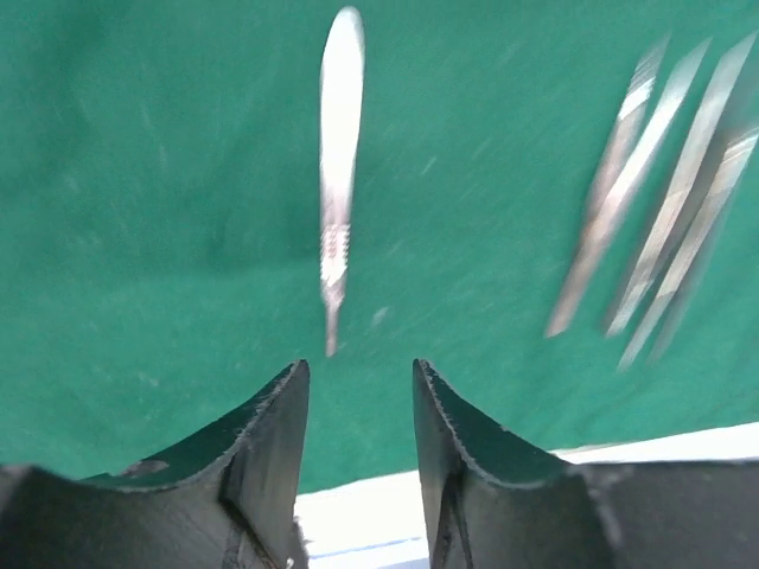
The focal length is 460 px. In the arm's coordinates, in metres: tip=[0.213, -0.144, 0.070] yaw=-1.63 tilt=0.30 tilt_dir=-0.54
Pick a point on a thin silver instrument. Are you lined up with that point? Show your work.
Thin silver instrument: pixel (731, 64)
Going straight down, the gripper lands at: (347, 274)
Gap right in the image: about 0.146 m
Gap up in the image: about 0.081 m
Image right, in the arm's axes = (cos(yaw), sin(yaw)) = (cos(-1.63), sin(-1.63)) = (-0.059, -0.998)
Image up, in the arm's axes = (-sin(yaw), cos(yaw)) = (0.998, -0.059)
Move = gap right * image right + gap up * image up = 0.146 * (-0.059, -0.998) + 0.081 * (0.998, -0.059) = (0.072, -0.150) m
Goal = tip + move = (0.213, -0.144) + (0.072, -0.150) = (0.285, -0.294) m
Length of the move = sqrt(0.072^2 + (-0.150)^2) = 0.166 m
Lined up (within 0.02 m)? 0.166 >= 0.02, so no
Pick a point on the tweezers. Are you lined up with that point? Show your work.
Tweezers: pixel (601, 225)
Going straight down, the gripper lands at: (347, 274)
Gap right in the image: about 0.112 m
Gap up in the image: about 0.017 m
Image right, in the arm's axes = (cos(yaw), sin(yaw)) = (cos(-1.63), sin(-1.63)) = (-0.059, -0.998)
Image up, in the arm's axes = (-sin(yaw), cos(yaw)) = (0.998, -0.059)
Move = gap right * image right + gap up * image up = 0.112 * (-0.059, -0.998) + 0.017 * (0.998, -0.059) = (0.010, -0.113) m
Goal = tip + move = (0.213, -0.144) + (0.010, -0.113) = (0.223, -0.257) m
Length of the move = sqrt(0.010^2 + (-0.113)^2) = 0.113 m
Lined up (within 0.02 m)? 0.113 >= 0.02, so no
